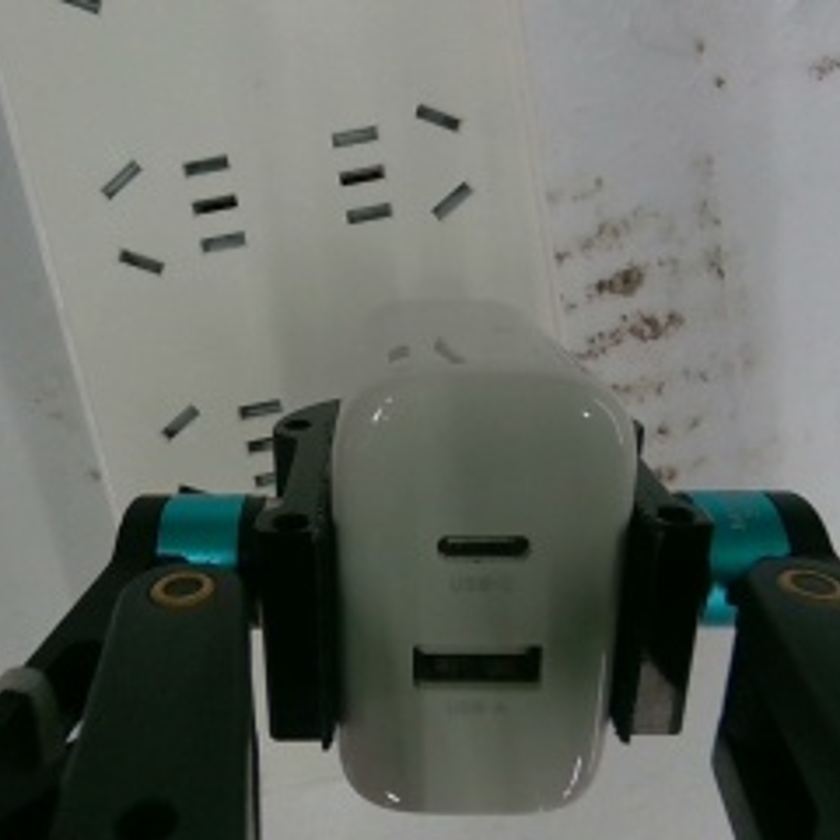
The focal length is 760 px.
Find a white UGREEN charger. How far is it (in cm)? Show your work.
Location: (488, 456)
Edge pixels: (341, 556), (621, 556)
Span in pixels = 621 - 341 = 280 px
Actual span ≈ 2.9 cm
Depth = focal length · actual span / span in pixels = 760 · 2.9 / 280 = 7.9 cm
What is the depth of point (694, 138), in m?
0.157
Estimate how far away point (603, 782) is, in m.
0.186
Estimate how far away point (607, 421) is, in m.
0.076
